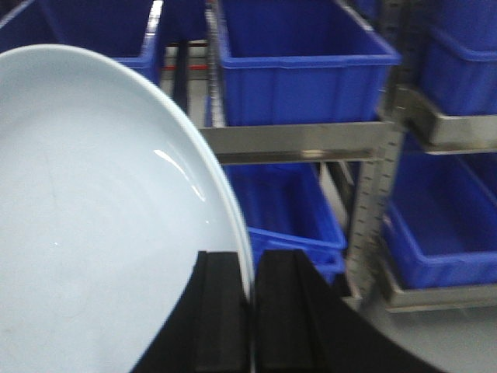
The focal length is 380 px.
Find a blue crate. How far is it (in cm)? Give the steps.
Pixel: (313, 83)
Edges: (220, 62), (397, 62)
Size in the image = 397 - 220 = 177 px
True size ~ 37.8 cm
Distance = focal length * true size / size in the image = 380 * 37.8 / 177 = 81.2 cm
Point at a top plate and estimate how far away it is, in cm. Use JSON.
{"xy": [114, 189], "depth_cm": 15.5}
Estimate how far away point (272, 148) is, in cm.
86.5
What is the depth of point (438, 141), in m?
0.84
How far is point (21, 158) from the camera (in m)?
0.17
